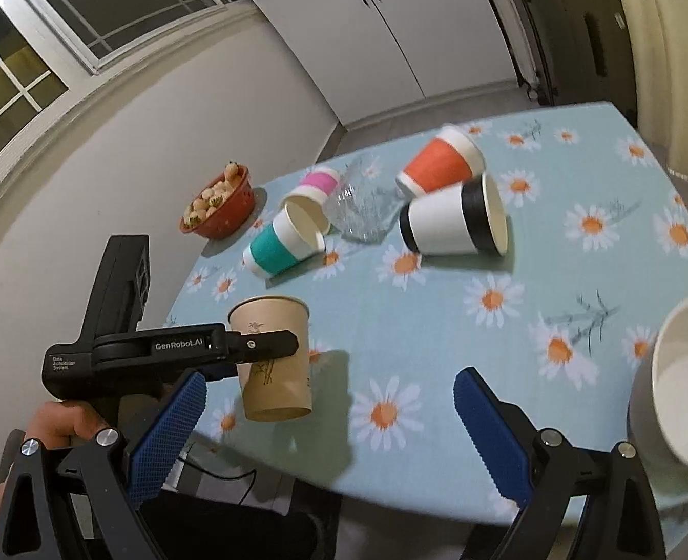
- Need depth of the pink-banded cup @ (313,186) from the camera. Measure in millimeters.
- ~404 millimeters
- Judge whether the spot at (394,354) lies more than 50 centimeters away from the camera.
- No
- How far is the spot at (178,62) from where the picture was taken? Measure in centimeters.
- ~80.9 centimeters
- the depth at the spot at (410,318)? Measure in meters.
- ~0.286 meters
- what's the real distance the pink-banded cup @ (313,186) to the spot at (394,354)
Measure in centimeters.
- ~24.6 centimeters
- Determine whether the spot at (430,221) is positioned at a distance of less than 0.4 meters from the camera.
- Yes
